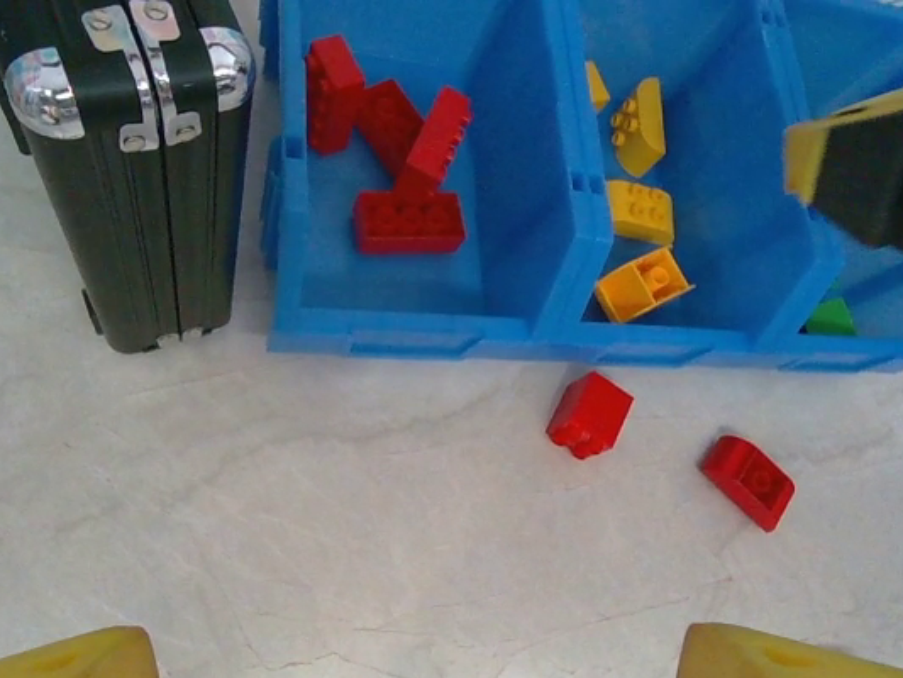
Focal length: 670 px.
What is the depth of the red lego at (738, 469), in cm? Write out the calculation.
Real size: about 6.0 cm
Opposite edges: (714, 446), (784, 511)
Size in pixels = sqrt((784 - 714)^2 + (511 - 446)^2) = 96 px
Depth = focal length * real size / size in pixels = 670 * 6.0 / 96 = 41.9 cm
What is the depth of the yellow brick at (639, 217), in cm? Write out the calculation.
Real size: about 3.7 cm
Opposite edges: (635, 237), (646, 186)
Size in pixels = sqrt((646 - 635)^2 + (237 - 186)^2) = 52 px
Depth = focal length * real size / size in pixels = 670 * 3.7 / 52 = 47.7 cm
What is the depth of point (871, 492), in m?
0.486
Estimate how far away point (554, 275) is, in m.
0.347
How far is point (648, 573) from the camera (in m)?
0.415
